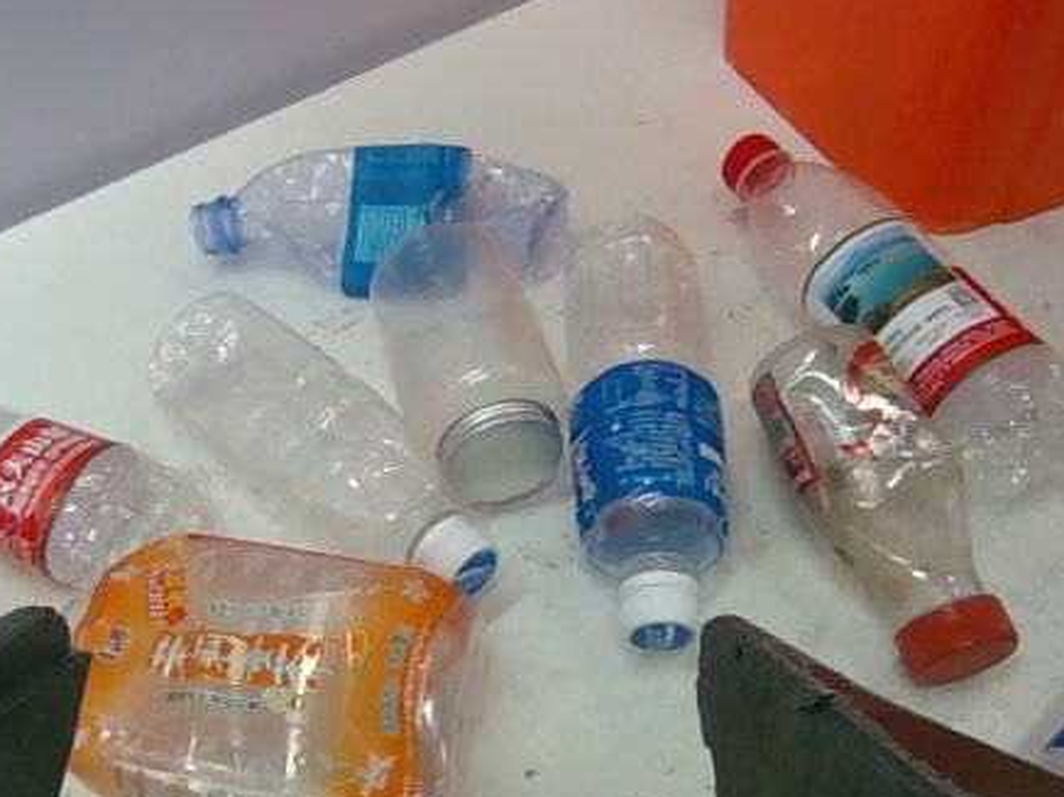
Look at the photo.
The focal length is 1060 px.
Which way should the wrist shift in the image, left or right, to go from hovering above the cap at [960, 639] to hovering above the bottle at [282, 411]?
Left
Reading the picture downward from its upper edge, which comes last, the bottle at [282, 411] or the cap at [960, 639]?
The cap
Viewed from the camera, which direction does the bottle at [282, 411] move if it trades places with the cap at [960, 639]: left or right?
Right
